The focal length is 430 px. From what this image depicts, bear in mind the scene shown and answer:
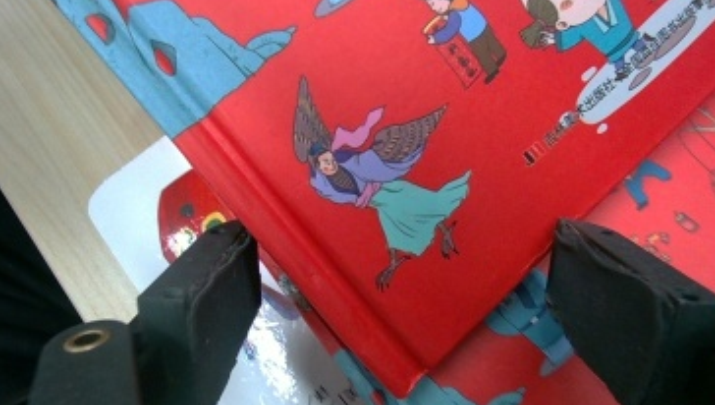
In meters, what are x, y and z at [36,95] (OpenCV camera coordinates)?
(-0.139, -0.046, 0.187)

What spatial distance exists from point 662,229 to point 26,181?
21.0 centimetres

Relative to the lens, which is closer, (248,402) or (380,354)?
(380,354)

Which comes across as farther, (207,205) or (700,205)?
(207,205)

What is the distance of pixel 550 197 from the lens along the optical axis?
0.094 metres

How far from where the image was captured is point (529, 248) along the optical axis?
0.092 meters

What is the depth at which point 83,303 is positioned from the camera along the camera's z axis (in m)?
0.139

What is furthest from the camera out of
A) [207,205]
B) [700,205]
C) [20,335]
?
[20,335]

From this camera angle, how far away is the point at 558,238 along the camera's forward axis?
86 mm

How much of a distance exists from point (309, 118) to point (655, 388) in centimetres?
7.5

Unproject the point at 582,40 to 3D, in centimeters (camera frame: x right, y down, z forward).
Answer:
(5.1, -3.7, 9.6)

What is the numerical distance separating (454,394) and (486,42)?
0.270ft

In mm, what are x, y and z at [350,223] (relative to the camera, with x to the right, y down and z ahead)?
(-1, 4, 87)

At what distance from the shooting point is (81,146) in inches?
6.75

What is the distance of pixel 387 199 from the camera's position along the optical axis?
88 millimetres

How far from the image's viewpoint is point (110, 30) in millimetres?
90

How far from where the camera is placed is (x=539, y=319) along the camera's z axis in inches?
3.65

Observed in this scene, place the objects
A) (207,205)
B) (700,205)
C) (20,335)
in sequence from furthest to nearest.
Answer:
(20,335) > (207,205) > (700,205)

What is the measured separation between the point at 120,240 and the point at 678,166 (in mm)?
160

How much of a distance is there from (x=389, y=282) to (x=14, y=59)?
215mm

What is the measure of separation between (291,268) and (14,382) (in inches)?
6.68

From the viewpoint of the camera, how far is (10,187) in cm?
16.6

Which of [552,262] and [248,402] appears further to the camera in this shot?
[248,402]
